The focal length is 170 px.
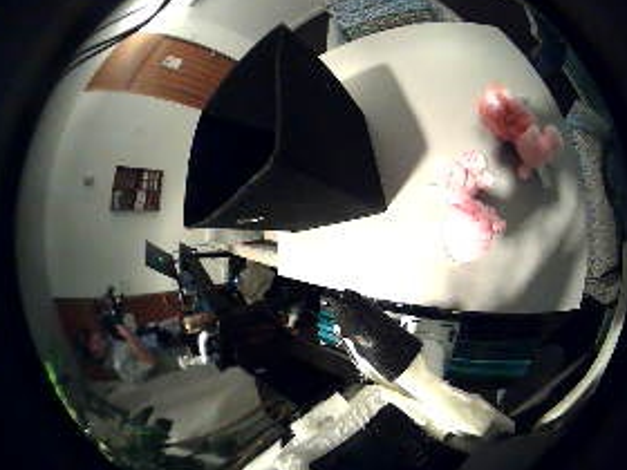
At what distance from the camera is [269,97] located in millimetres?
298

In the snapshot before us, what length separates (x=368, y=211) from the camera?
11.63 inches

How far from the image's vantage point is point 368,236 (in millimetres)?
347

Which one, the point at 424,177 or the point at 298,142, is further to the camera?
the point at 424,177

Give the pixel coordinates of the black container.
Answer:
(276,139)

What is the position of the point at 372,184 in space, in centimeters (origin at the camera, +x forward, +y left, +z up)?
(27.4, -10.1, 8.7)

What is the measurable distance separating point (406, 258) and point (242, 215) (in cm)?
29.2

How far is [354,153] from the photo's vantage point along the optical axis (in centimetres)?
23.1

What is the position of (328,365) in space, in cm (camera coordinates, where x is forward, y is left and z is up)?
(122.2, -11.1, -113.0)

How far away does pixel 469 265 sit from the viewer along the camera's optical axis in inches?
8.77

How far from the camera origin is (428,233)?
0.27 m

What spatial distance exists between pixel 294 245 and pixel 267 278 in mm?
901

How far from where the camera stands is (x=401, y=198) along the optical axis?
0.996 ft

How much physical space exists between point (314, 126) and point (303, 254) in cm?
34.9

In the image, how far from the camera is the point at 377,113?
329mm

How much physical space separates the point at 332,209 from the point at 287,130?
150 mm

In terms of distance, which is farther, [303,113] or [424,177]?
[424,177]

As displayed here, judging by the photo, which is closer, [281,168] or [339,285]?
[281,168]
